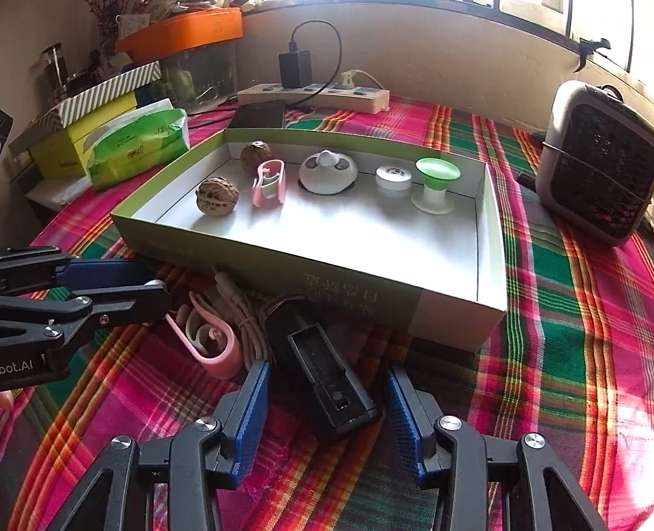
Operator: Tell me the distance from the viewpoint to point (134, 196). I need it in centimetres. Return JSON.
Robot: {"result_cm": 17.8}
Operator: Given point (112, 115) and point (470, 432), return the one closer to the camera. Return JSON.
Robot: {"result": "point (470, 432)"}
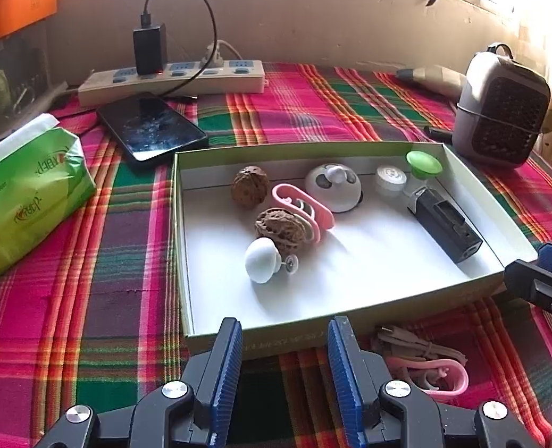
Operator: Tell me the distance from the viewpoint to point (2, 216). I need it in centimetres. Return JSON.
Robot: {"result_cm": 17.1}
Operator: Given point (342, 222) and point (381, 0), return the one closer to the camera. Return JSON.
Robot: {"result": "point (342, 222)"}
